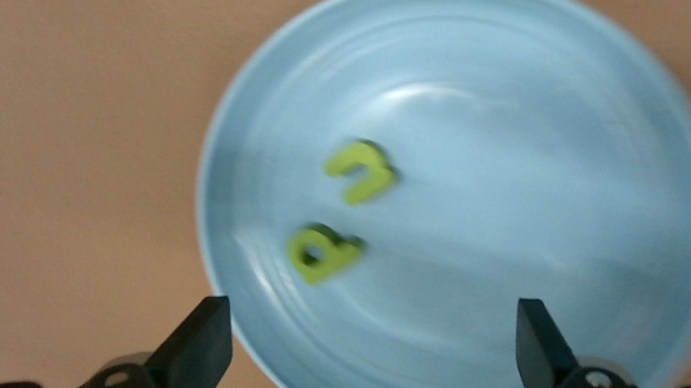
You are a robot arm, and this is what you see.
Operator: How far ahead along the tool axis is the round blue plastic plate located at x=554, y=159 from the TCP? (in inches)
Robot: 1.2 inches.
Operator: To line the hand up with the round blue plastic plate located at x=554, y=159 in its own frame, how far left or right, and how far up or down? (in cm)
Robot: 7.0 centimetres right, 5.3 centimetres up.
